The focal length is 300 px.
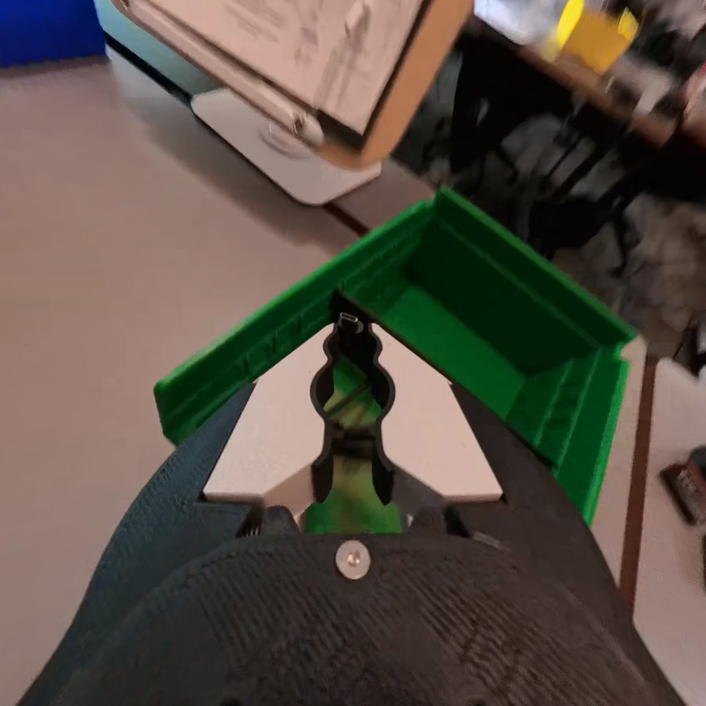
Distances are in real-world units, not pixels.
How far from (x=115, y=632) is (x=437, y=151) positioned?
2269 millimetres

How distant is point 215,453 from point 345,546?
0.039m

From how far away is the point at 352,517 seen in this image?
0.223 metres

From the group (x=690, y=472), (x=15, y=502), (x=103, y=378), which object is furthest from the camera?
(x=690, y=472)

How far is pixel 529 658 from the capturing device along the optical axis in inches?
1.57

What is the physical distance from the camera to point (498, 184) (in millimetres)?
1890

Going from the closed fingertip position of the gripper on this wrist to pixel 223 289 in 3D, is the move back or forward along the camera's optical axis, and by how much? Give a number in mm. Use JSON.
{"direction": "forward", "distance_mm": 128}

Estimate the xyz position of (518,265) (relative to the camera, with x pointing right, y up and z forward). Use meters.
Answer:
(0.150, 0.080, 0.269)

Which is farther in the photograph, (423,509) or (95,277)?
(95,277)

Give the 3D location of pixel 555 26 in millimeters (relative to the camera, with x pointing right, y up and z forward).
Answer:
(801, 1294, 1175)

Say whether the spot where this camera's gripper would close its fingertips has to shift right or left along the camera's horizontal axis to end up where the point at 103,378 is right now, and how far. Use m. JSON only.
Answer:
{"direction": "left", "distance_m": 0.187}

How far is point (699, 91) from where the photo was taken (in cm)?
109.2

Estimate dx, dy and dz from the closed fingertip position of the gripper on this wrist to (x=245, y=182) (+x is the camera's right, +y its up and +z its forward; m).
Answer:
(-0.127, 0.188, 0.198)

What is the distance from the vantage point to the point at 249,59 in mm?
252

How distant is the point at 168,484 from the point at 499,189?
2.303 m

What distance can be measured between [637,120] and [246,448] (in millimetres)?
1523

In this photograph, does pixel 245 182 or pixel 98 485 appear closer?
pixel 98 485

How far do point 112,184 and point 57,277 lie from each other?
0.120m

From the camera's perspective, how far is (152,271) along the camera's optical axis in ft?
0.885

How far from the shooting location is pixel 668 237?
7.446ft

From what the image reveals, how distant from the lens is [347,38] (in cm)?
23.0

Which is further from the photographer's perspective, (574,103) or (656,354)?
(656,354)

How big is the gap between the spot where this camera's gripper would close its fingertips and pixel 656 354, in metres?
2.181

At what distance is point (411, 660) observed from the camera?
0.040 m

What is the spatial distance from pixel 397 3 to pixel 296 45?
0.082 m

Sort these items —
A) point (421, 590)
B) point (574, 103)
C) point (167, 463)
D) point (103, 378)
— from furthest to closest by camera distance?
point (574, 103)
point (103, 378)
point (167, 463)
point (421, 590)

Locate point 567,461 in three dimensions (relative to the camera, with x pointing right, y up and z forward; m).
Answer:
(0.144, -0.073, 0.199)
